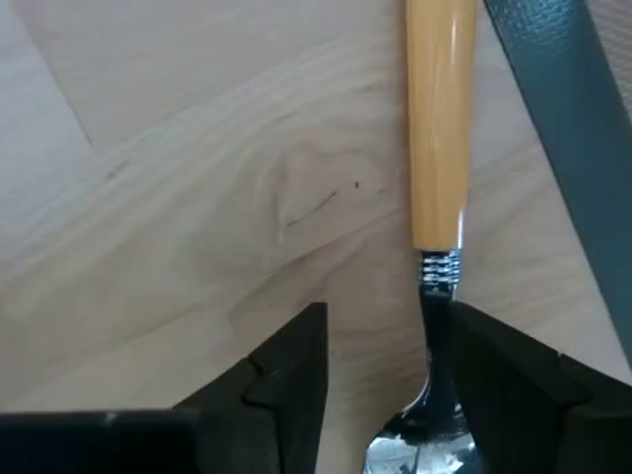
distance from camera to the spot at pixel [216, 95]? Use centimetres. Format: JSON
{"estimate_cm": 10.3}
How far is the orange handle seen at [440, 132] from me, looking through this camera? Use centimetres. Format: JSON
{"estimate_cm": 9.3}
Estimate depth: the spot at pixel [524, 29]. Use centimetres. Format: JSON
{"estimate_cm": 10.2}
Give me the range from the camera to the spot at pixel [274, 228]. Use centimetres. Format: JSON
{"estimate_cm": 10.8}
